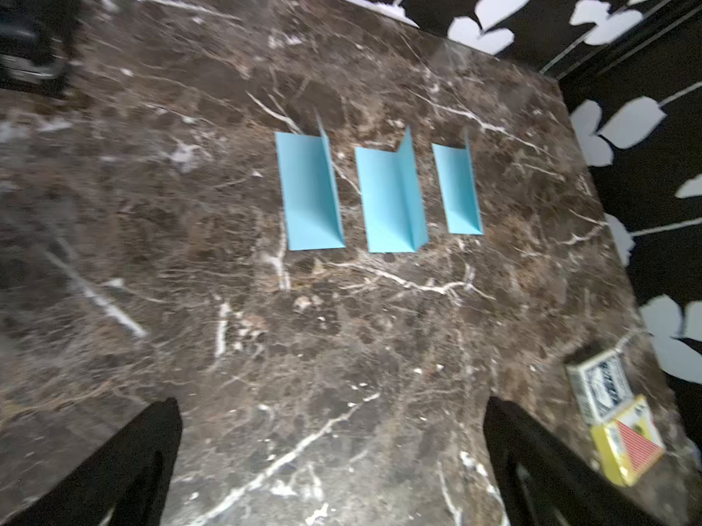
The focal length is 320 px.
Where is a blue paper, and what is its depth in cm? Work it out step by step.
Location: (387, 170)
Edge pixels: (382, 150), (400, 251)
Span in pixels = √((400 - 382)² + (251 - 150)²) = 103 px
Actual span ≈ 11.8 cm
Distance = focal length · actual span / span in pixels = 320 · 11.8 / 103 = 36.7 cm
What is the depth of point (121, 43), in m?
0.282
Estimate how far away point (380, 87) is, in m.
0.418
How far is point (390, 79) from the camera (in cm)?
43.3
